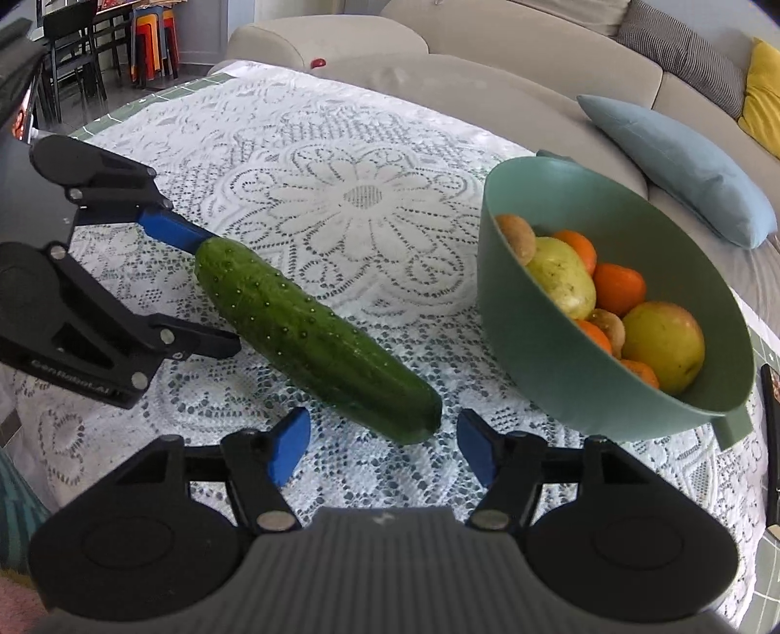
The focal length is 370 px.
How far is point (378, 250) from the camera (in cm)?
24.9
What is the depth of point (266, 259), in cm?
22.9
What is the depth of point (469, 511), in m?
0.150
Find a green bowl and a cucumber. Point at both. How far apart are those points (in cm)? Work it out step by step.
Green bowl: at (554, 362), depth ≈ 13.6 cm
Cucumber: at (331, 360), depth ≈ 14.2 cm
Difference in the image plane ≈ 8.9 cm
Depth difference = 14.2 - 13.6 = 0.6 cm
Total distance = √(difference in the image plane² + depth difference²) = √(8.9² + 0.6²) = 8.9 cm
